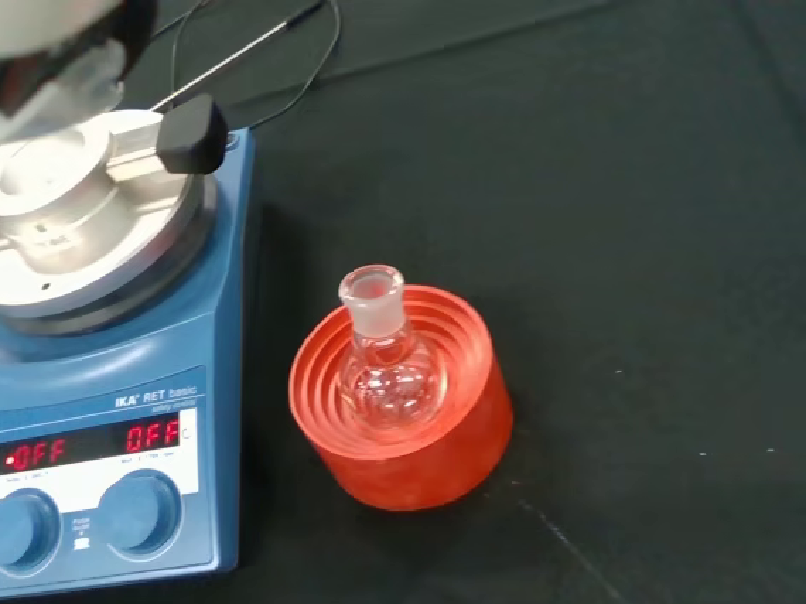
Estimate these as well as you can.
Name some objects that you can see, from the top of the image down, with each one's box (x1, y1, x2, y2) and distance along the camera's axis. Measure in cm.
- clear glass flask: [339, 265, 447, 431]; 37.7 cm
- red flask stand: [290, 286, 513, 511]; 36.4 cm

